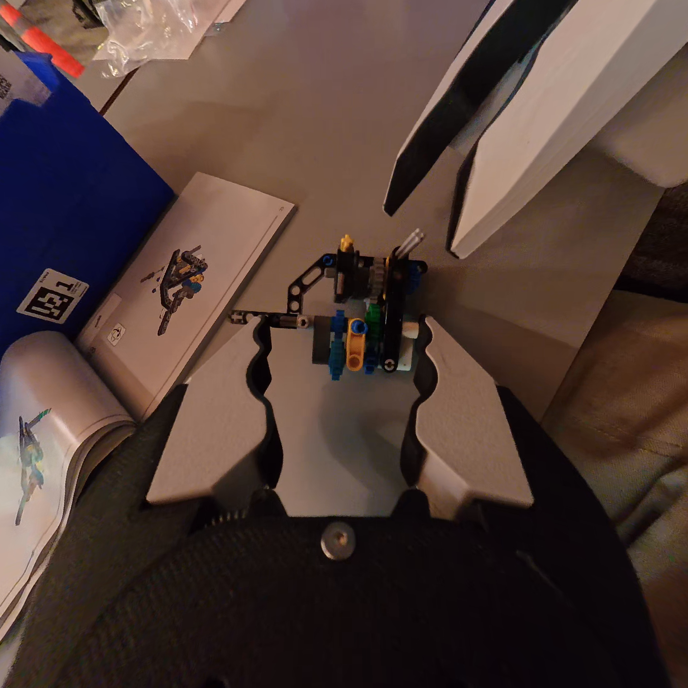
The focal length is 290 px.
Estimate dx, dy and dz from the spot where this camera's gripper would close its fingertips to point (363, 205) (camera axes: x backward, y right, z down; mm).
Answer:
(-38, 13, -77)

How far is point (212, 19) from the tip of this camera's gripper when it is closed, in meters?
0.457

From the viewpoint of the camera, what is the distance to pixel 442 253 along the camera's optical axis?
0.530ft

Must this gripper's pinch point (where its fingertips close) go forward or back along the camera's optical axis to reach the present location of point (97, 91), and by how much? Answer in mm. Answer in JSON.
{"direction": "forward", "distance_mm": 262}

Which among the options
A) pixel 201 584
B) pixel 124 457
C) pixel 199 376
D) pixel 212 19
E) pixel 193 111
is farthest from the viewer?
pixel 212 19

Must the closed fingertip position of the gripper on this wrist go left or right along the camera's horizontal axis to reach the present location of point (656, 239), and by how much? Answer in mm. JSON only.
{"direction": "right", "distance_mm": 813}

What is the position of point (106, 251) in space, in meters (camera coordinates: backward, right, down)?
(-0.246, -0.202, -0.079)

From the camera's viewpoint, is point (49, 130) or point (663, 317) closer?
point (663, 317)

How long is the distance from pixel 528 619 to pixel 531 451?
0.120 feet

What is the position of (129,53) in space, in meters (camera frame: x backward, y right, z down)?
(-0.383, -0.284, -0.386)

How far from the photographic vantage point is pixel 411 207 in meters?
0.178

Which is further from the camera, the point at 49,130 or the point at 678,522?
the point at 49,130

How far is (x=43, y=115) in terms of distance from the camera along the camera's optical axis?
18.3 centimetres

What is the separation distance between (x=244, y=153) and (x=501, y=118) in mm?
246

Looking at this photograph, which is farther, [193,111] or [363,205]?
[193,111]

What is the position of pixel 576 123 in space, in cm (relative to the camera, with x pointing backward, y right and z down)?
(-6.4, 5.1, -4.8)

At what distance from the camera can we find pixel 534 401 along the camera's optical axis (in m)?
0.126

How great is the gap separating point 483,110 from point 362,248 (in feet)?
0.280

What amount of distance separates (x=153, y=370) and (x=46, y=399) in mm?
61

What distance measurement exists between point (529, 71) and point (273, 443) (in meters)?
0.110

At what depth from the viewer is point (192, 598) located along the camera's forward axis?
0.143ft

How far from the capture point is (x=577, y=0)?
0.064 meters

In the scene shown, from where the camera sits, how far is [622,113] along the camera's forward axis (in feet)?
0.231

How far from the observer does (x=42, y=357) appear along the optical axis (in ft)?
0.678

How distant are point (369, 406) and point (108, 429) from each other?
15.8 centimetres

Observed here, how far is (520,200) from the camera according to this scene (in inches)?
2.93

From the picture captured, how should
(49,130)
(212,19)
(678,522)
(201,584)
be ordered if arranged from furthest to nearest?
(212,19)
(49,130)
(678,522)
(201,584)
